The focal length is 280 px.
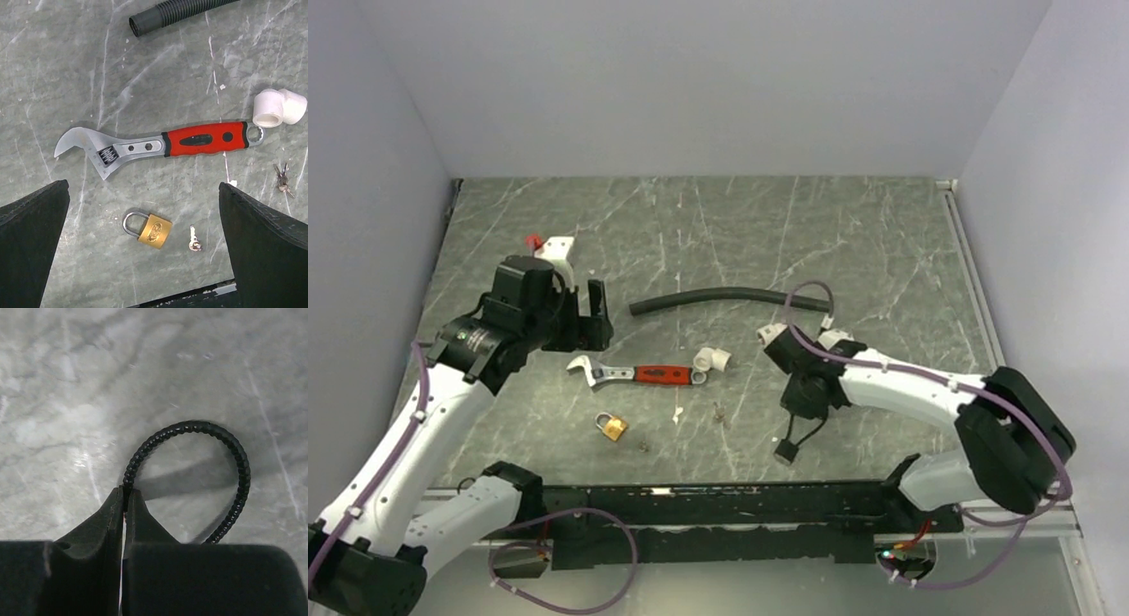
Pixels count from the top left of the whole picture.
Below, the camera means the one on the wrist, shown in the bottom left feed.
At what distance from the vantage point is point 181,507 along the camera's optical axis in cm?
15.4

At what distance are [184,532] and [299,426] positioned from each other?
0.268ft

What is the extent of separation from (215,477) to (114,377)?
0.228 ft

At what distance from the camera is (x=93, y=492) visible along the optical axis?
0.503 feet

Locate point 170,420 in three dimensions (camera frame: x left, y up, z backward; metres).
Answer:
(-0.007, 0.019, -0.128)

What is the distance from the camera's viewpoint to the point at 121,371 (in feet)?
0.389

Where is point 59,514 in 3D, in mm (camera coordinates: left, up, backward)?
(57, -31, -164)

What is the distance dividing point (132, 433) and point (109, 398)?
0.066 ft

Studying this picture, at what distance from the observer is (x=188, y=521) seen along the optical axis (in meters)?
0.158

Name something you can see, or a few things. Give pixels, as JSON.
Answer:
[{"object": "thin black cord", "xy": [237, 450]}]

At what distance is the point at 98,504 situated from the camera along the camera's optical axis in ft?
0.517

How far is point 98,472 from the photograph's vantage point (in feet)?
0.480

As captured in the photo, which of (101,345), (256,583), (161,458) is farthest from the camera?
(161,458)

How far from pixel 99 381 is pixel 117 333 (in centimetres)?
2.2

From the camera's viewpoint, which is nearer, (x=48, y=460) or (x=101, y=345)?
(x=101, y=345)

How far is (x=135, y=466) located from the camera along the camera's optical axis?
0.140 metres

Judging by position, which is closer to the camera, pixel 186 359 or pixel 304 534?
pixel 186 359

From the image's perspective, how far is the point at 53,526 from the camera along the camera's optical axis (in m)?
0.169
